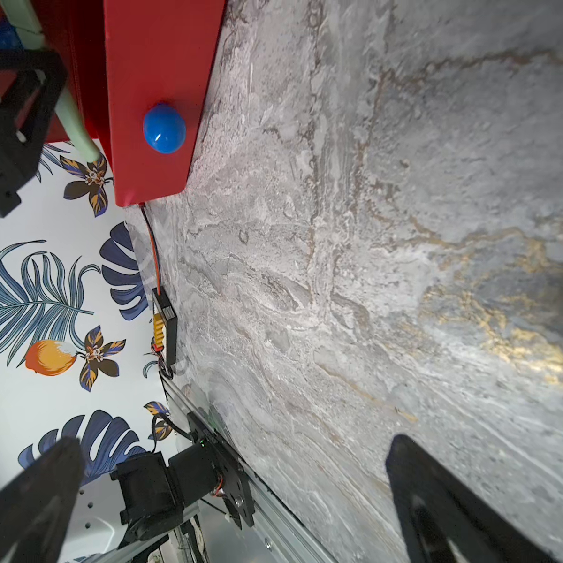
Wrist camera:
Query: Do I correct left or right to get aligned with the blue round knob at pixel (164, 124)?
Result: Left.
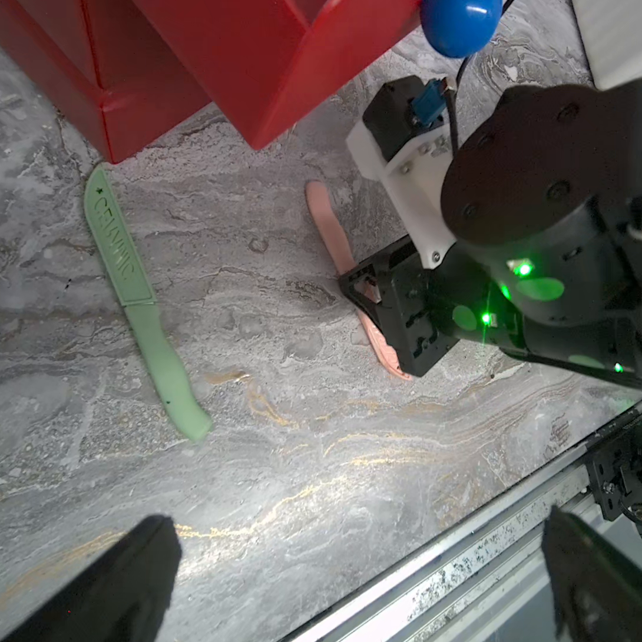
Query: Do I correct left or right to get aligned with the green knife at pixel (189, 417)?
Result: Left.
